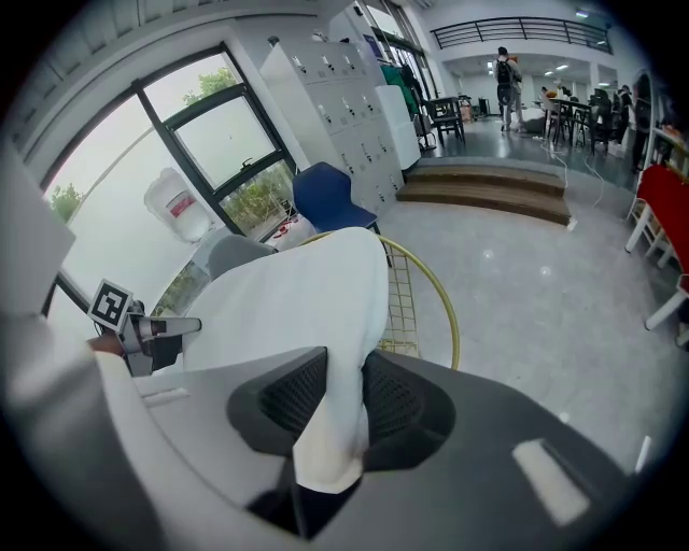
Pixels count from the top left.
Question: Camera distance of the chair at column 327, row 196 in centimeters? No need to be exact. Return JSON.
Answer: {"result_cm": 112}

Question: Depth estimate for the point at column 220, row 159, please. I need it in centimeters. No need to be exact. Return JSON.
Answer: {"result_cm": 111}

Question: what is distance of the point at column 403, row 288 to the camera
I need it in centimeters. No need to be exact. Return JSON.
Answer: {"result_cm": 104}

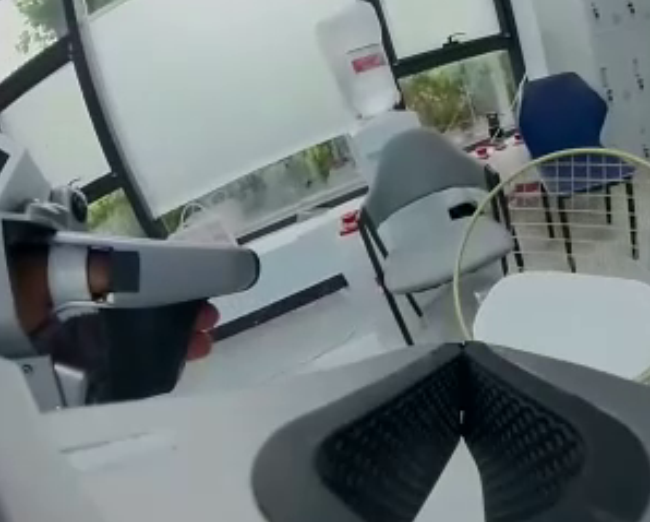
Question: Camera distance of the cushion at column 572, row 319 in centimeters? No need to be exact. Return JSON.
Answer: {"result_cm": 54}

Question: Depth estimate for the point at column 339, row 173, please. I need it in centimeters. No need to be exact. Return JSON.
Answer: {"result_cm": 211}

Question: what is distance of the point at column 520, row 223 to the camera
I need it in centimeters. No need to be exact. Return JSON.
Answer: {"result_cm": 161}

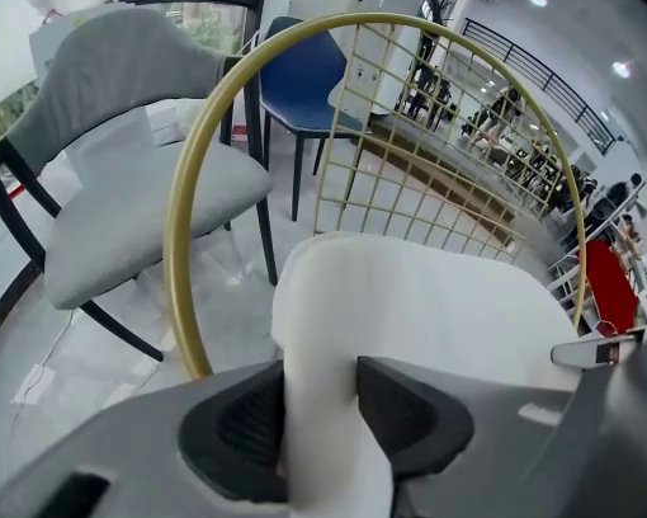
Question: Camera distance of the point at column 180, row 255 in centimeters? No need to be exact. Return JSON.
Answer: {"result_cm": 8}

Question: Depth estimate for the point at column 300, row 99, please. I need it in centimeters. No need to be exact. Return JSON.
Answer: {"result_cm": 76}

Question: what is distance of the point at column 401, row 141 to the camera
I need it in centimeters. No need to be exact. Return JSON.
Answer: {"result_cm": 171}

